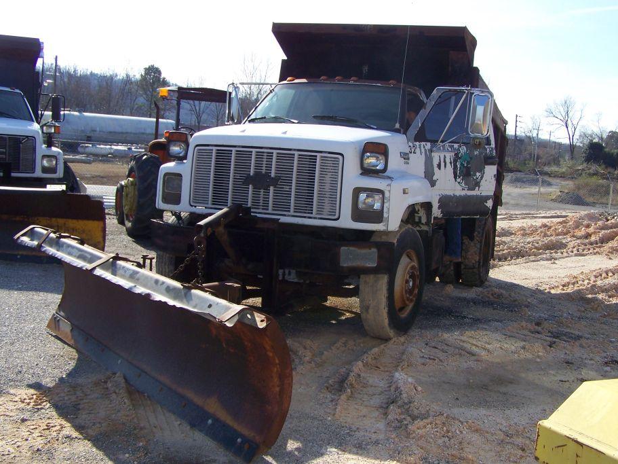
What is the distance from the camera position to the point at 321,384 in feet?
16.2

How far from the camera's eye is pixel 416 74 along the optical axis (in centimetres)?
847

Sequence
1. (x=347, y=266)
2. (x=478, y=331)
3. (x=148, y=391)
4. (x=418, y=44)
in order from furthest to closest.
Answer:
1. (x=418, y=44)
2. (x=478, y=331)
3. (x=347, y=266)
4. (x=148, y=391)

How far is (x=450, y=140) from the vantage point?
6.92 m

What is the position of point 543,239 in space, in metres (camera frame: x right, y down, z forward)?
(4.81, 0.15, 14.08)

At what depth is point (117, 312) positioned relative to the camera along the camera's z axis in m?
4.96

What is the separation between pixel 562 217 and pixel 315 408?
17604 mm

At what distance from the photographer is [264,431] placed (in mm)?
3689

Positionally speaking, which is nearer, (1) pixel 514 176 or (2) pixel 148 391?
(2) pixel 148 391

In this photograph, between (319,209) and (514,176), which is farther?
(514,176)

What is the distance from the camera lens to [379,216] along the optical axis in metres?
5.45

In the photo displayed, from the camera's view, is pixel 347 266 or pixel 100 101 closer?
pixel 347 266

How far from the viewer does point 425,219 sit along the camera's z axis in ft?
21.5

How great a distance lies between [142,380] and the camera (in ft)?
14.8

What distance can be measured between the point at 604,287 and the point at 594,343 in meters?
3.05

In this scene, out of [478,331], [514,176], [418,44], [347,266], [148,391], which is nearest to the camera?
[148,391]

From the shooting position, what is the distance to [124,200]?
11320mm

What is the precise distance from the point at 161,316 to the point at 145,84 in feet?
201

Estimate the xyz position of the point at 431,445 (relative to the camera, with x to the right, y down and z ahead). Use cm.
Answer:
(69, 121, 387)

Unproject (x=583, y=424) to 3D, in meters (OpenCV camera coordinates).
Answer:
(1.13, 0.80, 2.83)

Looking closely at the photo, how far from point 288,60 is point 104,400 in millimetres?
5944

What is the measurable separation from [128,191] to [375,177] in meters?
6.67

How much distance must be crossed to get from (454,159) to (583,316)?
2.34m
